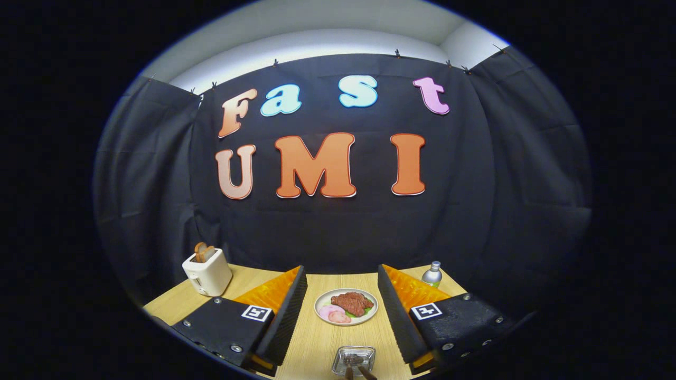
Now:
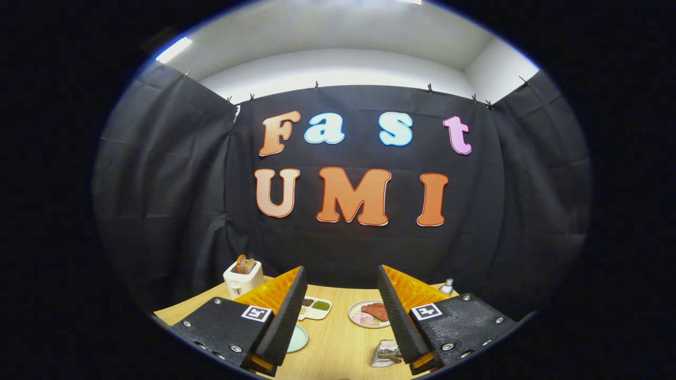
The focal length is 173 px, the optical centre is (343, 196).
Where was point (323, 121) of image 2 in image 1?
[279, 93]
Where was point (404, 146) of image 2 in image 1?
[368, 107]
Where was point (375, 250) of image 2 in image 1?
[346, 228]
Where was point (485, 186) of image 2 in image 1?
[470, 149]
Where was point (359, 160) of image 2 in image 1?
[317, 126]
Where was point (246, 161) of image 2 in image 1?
[209, 146]
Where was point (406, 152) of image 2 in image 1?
[371, 113]
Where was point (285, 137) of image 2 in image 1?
[242, 115]
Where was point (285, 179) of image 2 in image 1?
[243, 156]
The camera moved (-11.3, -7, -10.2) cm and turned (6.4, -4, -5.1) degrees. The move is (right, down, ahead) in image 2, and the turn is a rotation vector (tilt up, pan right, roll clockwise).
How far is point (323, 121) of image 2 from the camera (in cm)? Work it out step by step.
In image 1: (279, 93)
Lens distortion: too large to triangulate
Depth by eye ≈ 89.2 cm
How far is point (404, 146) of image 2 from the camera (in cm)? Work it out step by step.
In image 1: (368, 107)
Lens distortion: too large to triangulate
Depth by eye ≈ 80.2 cm
